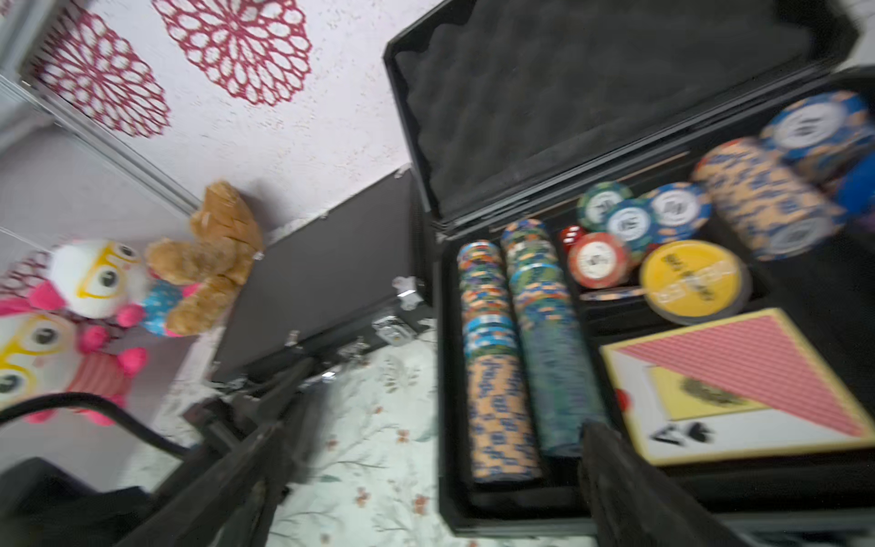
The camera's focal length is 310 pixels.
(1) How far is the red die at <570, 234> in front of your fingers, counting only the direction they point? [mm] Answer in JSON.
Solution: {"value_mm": 181}
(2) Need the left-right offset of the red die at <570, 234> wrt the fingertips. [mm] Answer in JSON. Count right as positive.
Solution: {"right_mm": 113}
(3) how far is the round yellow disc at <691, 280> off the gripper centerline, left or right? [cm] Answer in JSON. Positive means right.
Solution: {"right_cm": 16.1}
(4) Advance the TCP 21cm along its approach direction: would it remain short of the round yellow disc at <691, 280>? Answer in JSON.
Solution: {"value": false}
